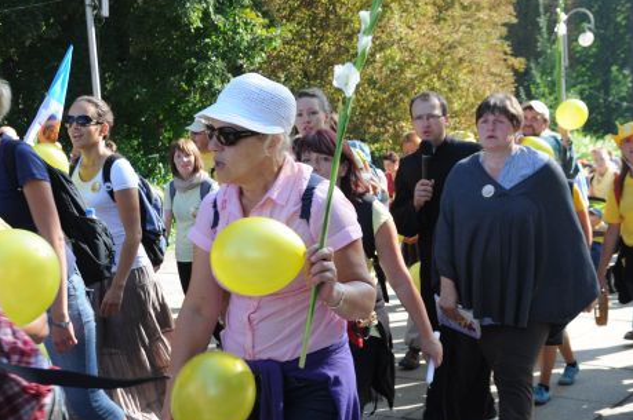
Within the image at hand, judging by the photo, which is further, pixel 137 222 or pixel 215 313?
pixel 137 222

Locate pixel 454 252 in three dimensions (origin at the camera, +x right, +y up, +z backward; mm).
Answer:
(703, -218, -4406)

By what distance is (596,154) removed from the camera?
10043 millimetres

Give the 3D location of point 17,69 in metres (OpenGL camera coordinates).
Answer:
(-7.50, 3.53, -21.88)

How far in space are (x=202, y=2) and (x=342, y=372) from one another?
18.1m

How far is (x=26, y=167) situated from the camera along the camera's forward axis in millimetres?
3440

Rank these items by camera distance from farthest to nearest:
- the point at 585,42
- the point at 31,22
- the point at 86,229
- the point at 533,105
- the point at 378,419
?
the point at 585,42, the point at 31,22, the point at 533,105, the point at 378,419, the point at 86,229

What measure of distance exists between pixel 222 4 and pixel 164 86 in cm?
241

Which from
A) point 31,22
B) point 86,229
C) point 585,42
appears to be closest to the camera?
point 86,229

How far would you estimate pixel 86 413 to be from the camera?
3.95 meters

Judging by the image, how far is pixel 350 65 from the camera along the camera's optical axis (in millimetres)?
2401

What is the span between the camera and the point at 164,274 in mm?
12223

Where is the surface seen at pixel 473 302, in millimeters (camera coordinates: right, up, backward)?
(780, -458, -4294)

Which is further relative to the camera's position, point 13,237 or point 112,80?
point 112,80

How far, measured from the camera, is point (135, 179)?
184 inches

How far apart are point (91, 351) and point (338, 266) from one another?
175 centimetres

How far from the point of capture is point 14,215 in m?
3.50

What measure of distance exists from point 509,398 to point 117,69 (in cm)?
1878

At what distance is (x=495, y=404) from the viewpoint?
5782mm

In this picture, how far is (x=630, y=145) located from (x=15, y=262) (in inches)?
166

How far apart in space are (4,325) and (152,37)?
19701mm

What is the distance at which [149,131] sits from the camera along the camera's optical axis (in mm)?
22343

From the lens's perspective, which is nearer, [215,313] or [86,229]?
[215,313]
